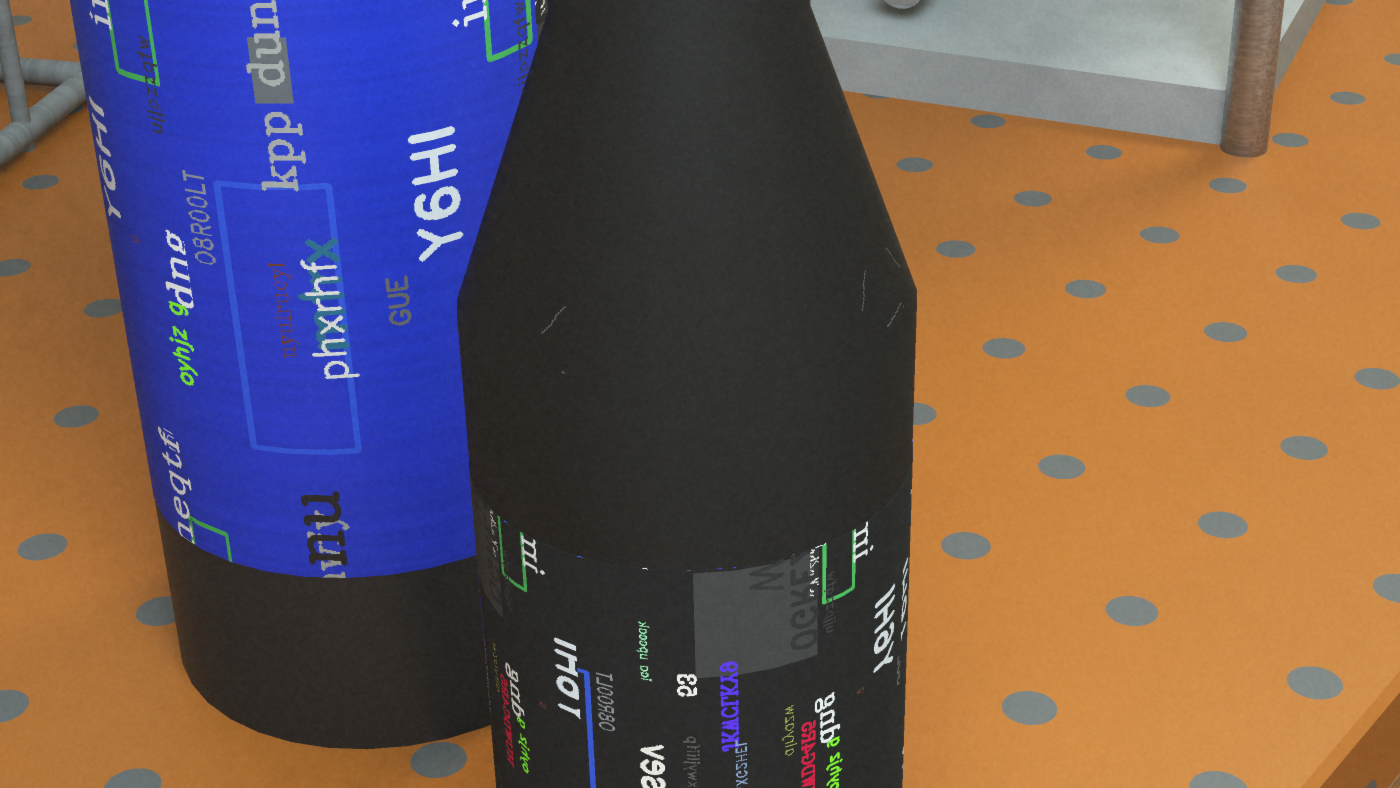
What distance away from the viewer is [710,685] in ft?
0.93

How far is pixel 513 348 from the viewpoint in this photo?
0.890ft

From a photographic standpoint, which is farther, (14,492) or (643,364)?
(14,492)

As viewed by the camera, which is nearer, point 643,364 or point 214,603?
point 643,364

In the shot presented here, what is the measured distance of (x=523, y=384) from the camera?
0.888 feet

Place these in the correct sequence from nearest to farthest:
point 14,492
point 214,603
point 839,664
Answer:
1. point 839,664
2. point 214,603
3. point 14,492

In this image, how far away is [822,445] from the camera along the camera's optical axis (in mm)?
272

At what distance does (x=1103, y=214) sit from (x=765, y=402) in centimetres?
38.2

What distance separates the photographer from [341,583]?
0.41 m

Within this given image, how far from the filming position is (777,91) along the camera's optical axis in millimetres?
261

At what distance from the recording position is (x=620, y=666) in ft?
0.93

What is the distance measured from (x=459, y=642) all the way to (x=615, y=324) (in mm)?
171

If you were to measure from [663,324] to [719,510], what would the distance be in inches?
0.99

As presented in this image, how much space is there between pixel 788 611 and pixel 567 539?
1.16 inches

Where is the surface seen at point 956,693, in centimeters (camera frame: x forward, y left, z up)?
(43.9, -5.1, -5.9)

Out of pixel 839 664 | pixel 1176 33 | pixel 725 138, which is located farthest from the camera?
pixel 1176 33

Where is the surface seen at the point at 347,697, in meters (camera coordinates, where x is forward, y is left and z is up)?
(0.422, 0.067, -0.058)

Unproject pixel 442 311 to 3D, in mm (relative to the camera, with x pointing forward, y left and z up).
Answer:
(387, 45, 14)

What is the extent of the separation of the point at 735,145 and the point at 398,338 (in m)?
0.14

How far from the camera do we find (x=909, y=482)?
0.30 metres

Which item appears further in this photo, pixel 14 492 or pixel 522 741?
pixel 14 492

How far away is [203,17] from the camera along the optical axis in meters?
0.36

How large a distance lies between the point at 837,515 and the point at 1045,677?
0.18m
